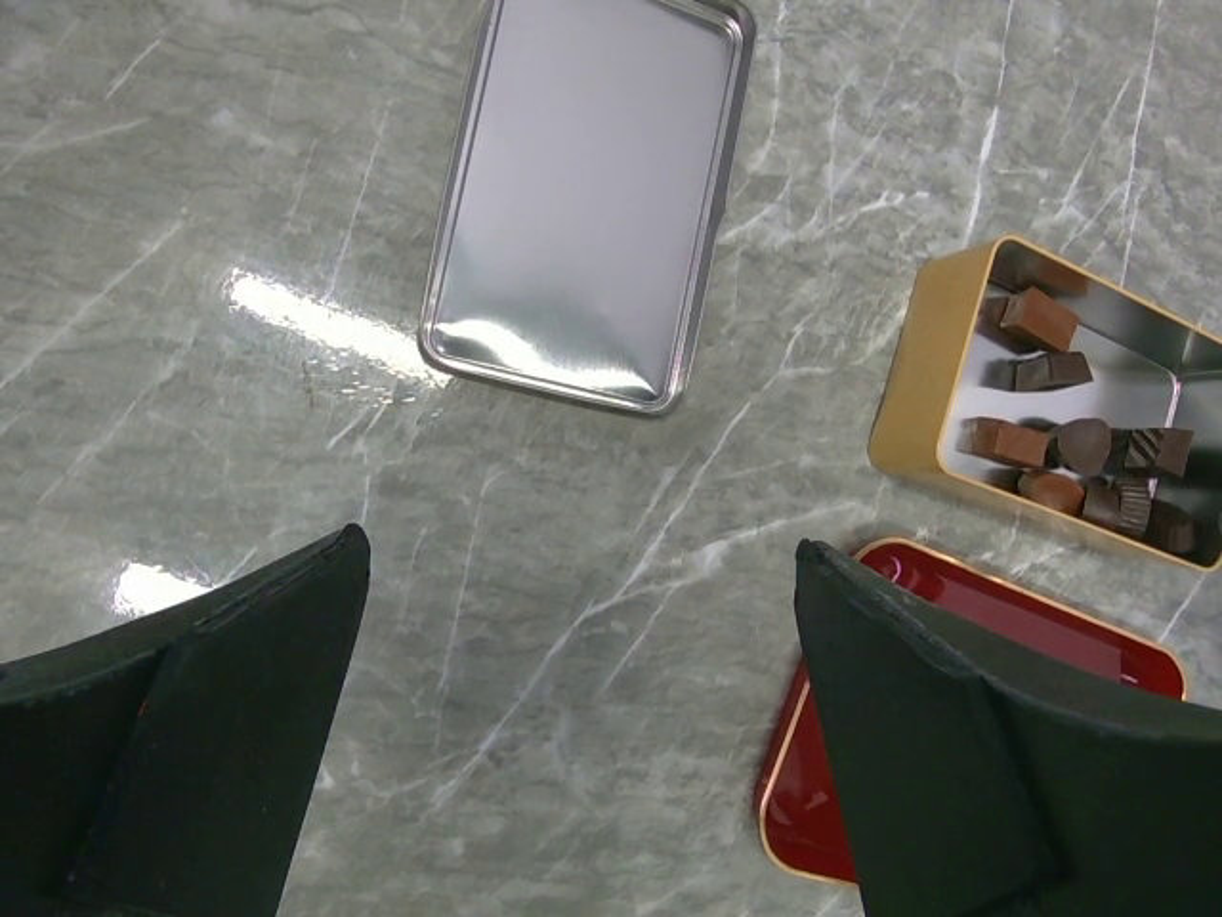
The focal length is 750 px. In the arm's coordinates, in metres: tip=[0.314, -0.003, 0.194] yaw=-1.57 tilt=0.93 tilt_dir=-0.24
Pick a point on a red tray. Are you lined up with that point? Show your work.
Red tray: pixel (804, 835)
Spot straight below the gripper: (469, 507)
Offset right in the picture ~ 0.166 m
Offset up in the picture ~ -0.163 m
Picture right, in the arm's axes = (cos(yaw), sin(yaw)) = (cos(-1.57), sin(-1.57)) = (0.001, -1.000)
Picture up, in the arm's axes = (-sin(yaw), cos(yaw)) = (1.000, 0.001)
Move = offset right * picture right + offset up * picture up = 0.166 * (0.001, -1.000) + (-0.163) * (1.000, 0.001) = (-0.163, -0.166) m
New position = tip + move = (0.314, -0.003) + (-0.163, -0.166) = (0.151, -0.169) m
Distance to move = sqrt((-0.163)**2 + (-0.166)**2) = 0.233 m
Lined up (within 0.02 m)? 0.233 >= 0.02, so no
